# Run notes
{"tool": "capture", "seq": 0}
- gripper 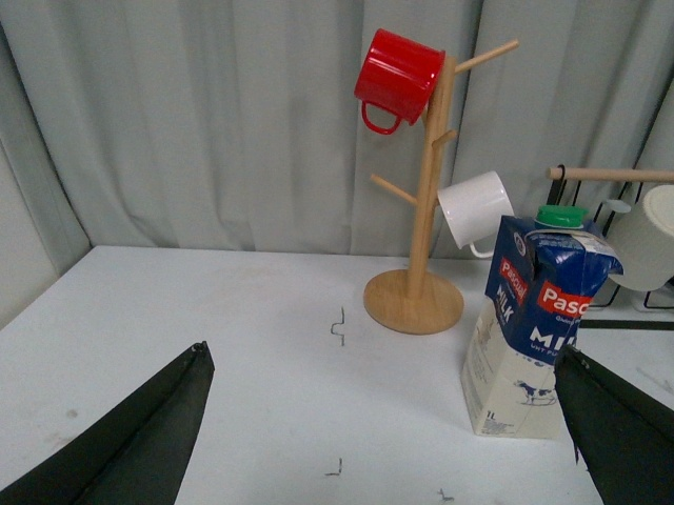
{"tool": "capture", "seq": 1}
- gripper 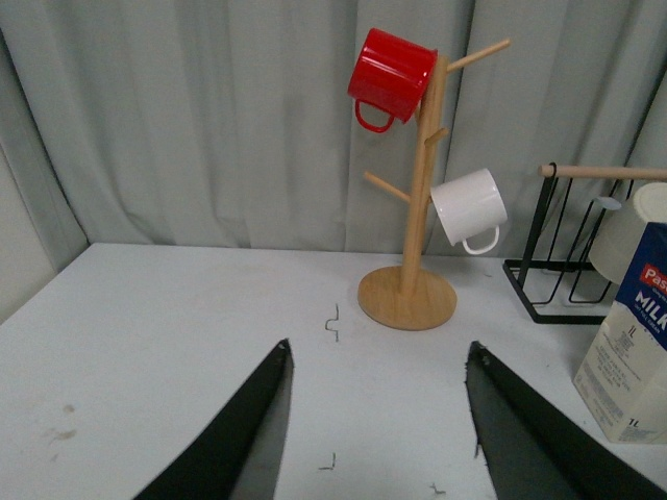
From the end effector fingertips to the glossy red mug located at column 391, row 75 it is 33 centimetres.
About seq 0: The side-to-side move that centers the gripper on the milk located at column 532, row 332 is 13 centimetres to the right.
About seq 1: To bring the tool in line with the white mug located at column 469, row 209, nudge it right.
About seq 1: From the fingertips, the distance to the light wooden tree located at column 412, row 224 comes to 38 centimetres.
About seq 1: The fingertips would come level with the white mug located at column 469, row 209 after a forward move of 33 centimetres.
